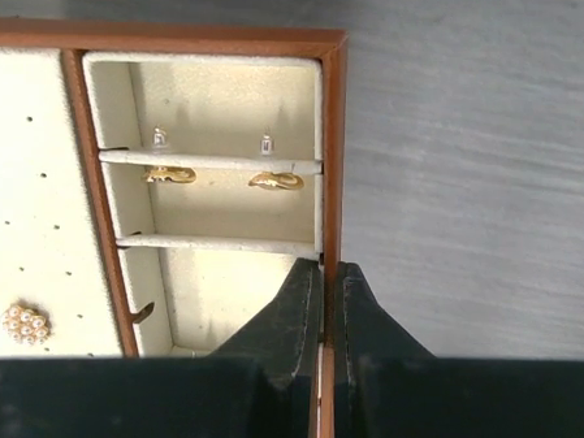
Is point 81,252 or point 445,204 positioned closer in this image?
point 81,252

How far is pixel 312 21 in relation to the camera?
24.4 cm

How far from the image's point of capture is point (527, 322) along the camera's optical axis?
306mm

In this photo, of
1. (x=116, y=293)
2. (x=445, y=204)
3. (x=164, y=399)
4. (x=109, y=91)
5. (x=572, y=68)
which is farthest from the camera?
(x=445, y=204)

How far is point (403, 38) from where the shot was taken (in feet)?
0.791

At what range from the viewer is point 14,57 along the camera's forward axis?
0.386ft

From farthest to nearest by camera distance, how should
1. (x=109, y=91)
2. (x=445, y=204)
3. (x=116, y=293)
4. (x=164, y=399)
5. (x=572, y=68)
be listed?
(x=445, y=204) > (x=572, y=68) > (x=116, y=293) > (x=109, y=91) > (x=164, y=399)

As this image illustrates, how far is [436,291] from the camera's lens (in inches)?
11.96

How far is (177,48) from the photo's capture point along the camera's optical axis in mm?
112

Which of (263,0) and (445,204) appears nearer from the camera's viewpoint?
(263,0)

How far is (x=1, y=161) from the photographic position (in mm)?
131

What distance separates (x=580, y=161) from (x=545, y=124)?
3.0cm

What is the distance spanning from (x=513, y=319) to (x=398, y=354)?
259 mm

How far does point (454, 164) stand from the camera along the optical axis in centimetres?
26.6

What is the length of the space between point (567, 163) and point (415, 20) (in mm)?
111

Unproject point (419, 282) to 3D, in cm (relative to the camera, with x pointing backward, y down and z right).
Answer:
(-30.2, 3.8, 7.7)

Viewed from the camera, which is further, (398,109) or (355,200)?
(355,200)

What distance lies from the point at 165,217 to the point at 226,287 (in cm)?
2.8

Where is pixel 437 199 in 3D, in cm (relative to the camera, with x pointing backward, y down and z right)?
(-27.6, -1.1, 8.1)

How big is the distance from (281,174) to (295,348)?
58 millimetres

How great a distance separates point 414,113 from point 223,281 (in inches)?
5.95

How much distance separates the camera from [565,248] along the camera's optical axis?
27.9 cm

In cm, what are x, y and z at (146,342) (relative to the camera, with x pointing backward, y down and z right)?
(-15.7, 3.7, -4.3)
